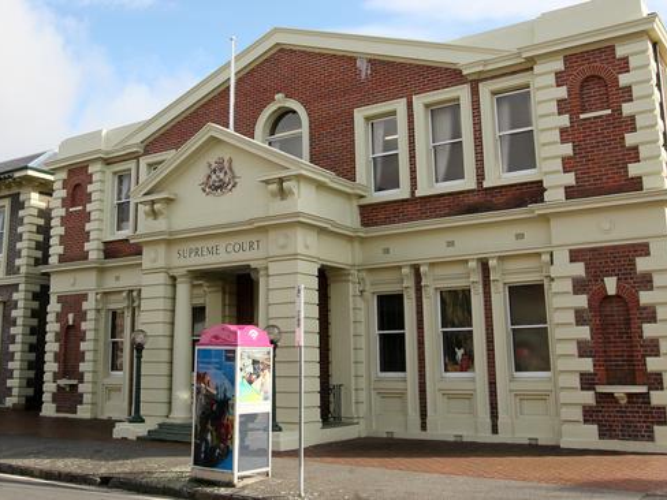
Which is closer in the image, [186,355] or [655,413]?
[655,413]

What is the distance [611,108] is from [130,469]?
1111 centimetres

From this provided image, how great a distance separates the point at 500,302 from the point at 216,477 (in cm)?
737

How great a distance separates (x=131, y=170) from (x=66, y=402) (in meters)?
7.32

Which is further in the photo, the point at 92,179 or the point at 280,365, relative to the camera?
the point at 92,179

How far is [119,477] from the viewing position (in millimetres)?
10672

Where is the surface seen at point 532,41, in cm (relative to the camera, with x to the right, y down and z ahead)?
(422, -443, 1519)

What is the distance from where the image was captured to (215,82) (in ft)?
64.3

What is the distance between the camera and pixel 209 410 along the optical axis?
10.7 m

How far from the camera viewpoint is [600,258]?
13791 millimetres

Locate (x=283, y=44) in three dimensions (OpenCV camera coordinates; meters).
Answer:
(-1.31, -5.40, 18.52)

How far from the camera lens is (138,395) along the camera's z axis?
16.4 meters

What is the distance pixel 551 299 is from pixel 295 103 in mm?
8073

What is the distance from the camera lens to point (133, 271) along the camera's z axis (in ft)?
67.2

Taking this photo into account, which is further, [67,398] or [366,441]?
[67,398]

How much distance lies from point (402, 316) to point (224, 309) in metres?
4.59

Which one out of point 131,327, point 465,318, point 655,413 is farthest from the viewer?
point 131,327

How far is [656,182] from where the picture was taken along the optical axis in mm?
13389

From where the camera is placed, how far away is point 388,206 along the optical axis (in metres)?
16.5

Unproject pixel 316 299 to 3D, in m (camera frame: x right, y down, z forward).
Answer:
(-0.37, 1.07, 15.11)

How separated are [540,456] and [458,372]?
322 cm

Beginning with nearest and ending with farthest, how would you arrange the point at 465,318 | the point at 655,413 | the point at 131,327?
the point at 655,413 → the point at 465,318 → the point at 131,327

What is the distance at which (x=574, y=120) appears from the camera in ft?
47.2
